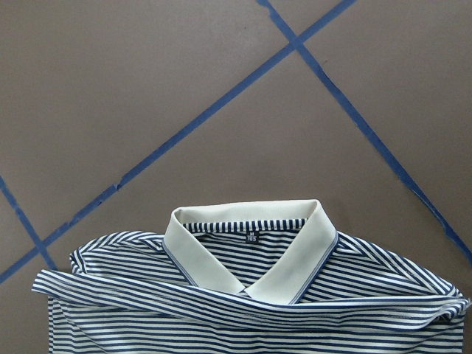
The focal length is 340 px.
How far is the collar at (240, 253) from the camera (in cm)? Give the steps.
Real size ~ 17.1 cm
Endpoints: (171, 256), (331, 250)
Size in pixels = sqrt((331 - 171)**2 + (256 - 250)**2) = 160 px
Distance from the camera = focal length * real size / size in pixels = 340 * 17.1 / 160 = 36.3 cm
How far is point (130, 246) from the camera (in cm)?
38.7
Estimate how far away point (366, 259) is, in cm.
34.4
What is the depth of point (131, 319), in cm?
37.7
